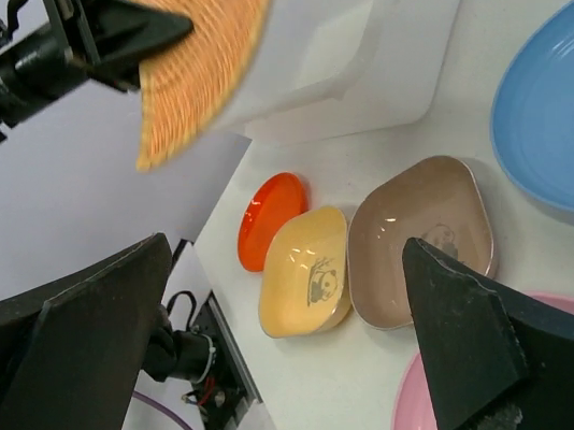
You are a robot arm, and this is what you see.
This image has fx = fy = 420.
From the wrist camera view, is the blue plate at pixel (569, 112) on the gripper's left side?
no
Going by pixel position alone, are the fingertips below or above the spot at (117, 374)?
above
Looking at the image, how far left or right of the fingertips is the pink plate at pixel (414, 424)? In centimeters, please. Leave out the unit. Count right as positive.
+9.1
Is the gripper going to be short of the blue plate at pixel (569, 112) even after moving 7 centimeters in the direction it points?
yes
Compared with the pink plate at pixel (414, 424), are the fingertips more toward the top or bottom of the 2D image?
top
